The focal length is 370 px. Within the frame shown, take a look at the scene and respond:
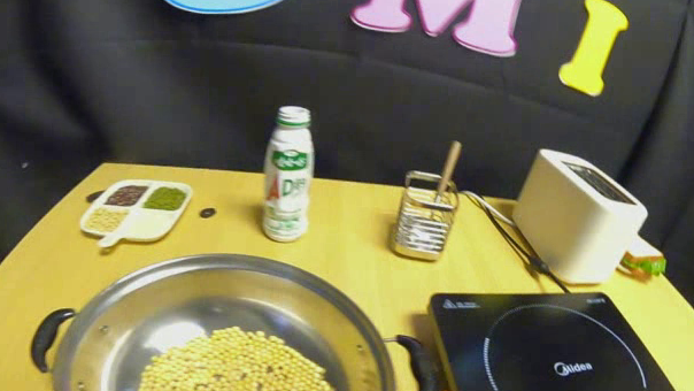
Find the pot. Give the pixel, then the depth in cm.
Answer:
(220,373), 29.9 cm

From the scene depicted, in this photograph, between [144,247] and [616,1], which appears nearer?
[144,247]

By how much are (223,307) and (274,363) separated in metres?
0.09

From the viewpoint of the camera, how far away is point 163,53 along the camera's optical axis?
0.61 meters

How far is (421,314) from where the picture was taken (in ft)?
1.35

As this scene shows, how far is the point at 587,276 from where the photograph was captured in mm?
462

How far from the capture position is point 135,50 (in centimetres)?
58.4

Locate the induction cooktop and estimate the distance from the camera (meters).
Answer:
(578, 380), 0.261 meters

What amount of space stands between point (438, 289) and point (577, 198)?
258 mm

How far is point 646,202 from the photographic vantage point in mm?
750

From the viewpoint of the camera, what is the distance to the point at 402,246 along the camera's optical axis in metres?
0.52

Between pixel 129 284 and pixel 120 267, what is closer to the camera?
pixel 129 284

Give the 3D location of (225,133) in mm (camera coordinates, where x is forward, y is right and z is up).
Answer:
(723, -251, 147)

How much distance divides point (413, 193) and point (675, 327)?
0.52m

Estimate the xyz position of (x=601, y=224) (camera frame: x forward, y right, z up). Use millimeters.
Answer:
(422, 351, -38)

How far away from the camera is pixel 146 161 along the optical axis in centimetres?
69.5

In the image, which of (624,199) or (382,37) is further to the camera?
(382,37)

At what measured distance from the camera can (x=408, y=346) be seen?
1.179ft

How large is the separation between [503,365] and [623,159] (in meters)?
0.82
